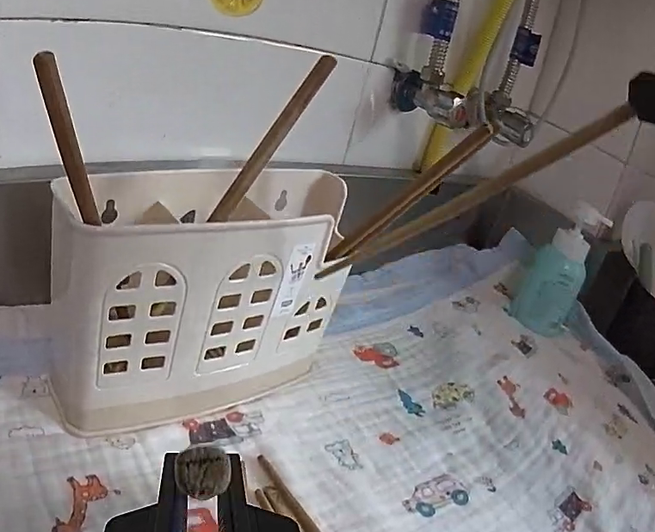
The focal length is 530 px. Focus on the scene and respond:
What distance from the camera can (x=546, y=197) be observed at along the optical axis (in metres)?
0.701

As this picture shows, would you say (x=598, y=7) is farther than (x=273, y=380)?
Yes

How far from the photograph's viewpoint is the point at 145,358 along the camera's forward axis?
0.278m

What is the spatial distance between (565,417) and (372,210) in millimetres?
283

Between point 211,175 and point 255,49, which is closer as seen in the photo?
point 211,175

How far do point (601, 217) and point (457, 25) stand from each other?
0.267m

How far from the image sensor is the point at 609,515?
1.182 feet

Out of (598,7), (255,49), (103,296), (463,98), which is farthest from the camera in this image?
(598,7)

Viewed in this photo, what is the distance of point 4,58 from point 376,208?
0.379 metres

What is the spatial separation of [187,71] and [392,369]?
0.290m

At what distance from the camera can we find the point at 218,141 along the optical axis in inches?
16.77

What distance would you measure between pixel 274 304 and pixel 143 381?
90 millimetres

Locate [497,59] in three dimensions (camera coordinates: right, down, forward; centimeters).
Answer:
(20.3, -23.6, 55.9)

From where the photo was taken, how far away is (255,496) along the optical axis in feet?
0.928

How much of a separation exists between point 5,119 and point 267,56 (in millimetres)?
211

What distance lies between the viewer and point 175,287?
0.857 feet

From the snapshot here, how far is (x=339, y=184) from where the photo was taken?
37.0cm

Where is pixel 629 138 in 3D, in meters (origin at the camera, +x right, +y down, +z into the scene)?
(0.399, -0.173, 0.595)

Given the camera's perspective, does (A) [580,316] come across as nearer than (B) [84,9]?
No

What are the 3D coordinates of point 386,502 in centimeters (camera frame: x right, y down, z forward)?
(4.3, 14.7, 31.4)

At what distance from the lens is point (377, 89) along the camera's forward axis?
0.509 meters

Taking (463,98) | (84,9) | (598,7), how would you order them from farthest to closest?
(598,7)
(463,98)
(84,9)

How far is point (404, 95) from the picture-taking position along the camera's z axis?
20.48 inches
